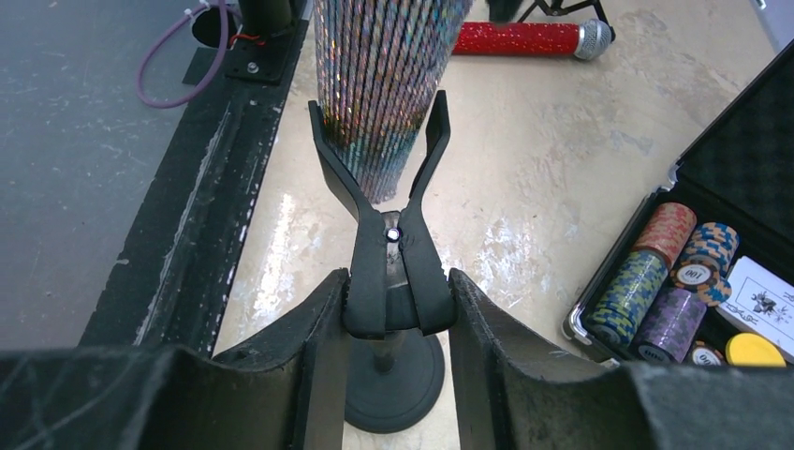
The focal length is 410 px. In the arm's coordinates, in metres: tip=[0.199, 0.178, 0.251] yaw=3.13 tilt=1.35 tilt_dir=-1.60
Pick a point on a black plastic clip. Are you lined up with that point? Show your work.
Black plastic clip: pixel (398, 292)
Where the gripper would land if lowered vertically: (399, 302)
Gap right in the image ~ -0.002 m
Gap up in the image ~ -0.006 m, ignoring height (the point only appears above the landing spot because of the viewpoint)
Image right, in the arm's axes = (cos(yaw), sin(yaw)) = (cos(3.13), sin(3.13)) = (-1.000, 0.012)
Image up, in the arm's axes = (-sin(yaw), cos(yaw)) = (-0.012, -1.000)
Move = gap right * image right + gap up * image up = -0.002 * (-1.000, 0.012) + (-0.006) * (-0.012, -1.000) = (0.002, 0.006) m
Goal = tip + move = (0.199, 0.178) + (0.002, 0.006) = (0.201, 0.184) m
Distance to move = sqrt(0.002**2 + 0.006**2) = 0.006 m
Lined up (within 0.02 m)? 0.006 < 0.02, so yes
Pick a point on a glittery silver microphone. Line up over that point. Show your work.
Glittery silver microphone: pixel (387, 39)
Where the gripper would land if lowered vertically: (399, 302)
Gap right in the image ~ -0.009 m
Gap up in the image ~ 0.047 m
Image right, in the arm's axes = (cos(yaw), sin(yaw)) = (cos(3.13), sin(3.13)) = (-1.000, 0.012)
Image up, in the arm's axes = (-sin(yaw), cos(yaw)) = (-0.012, -1.000)
Move = gap right * image right + gap up * image up = -0.009 * (-1.000, 0.012) + 0.047 * (-0.012, -1.000) = (0.008, -0.047) m
Goal = tip + move = (0.199, 0.178) + (0.008, -0.047) = (0.207, 0.131) m
Distance to move = sqrt(0.008**2 + (-0.047)**2) = 0.048 m
Already lined up (within 0.02 m)? 0.048 >= 0.02, so no
